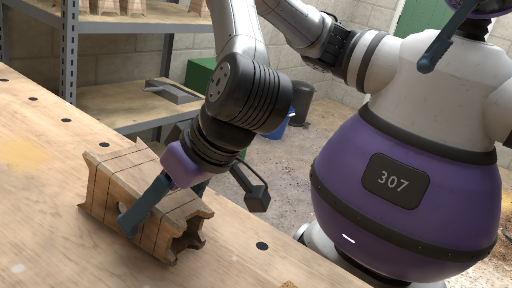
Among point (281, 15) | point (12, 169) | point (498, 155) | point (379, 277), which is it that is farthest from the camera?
point (498, 155)

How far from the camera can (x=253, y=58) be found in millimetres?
413

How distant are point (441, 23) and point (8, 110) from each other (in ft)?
13.121

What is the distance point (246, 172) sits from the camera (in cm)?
259.3

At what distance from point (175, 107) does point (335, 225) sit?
127.3 cm

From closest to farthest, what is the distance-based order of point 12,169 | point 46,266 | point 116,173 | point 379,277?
point 46,266 → point 116,173 → point 12,169 → point 379,277

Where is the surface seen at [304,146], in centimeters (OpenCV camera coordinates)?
(39.7, 2.0, 320.7)

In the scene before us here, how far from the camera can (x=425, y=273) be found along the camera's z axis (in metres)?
0.784

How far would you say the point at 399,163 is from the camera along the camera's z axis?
2.411 ft

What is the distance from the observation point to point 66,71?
1.305m

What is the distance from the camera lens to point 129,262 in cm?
47.8

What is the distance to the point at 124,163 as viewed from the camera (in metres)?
0.516

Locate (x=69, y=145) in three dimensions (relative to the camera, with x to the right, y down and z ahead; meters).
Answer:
(-0.330, 0.003, 0.693)

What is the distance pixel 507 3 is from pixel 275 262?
563mm

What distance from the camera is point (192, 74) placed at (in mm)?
2438

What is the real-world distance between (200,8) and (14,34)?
0.795 m

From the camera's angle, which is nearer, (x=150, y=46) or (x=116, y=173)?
(x=116, y=173)

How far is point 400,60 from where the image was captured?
74.4 centimetres

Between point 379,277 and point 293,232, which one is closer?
point 379,277

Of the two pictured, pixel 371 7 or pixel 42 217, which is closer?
pixel 42 217

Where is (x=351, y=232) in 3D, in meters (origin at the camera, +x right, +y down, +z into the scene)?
(0.199, 0.184, 0.816)

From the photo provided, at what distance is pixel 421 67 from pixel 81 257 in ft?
1.447

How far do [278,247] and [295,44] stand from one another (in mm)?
421
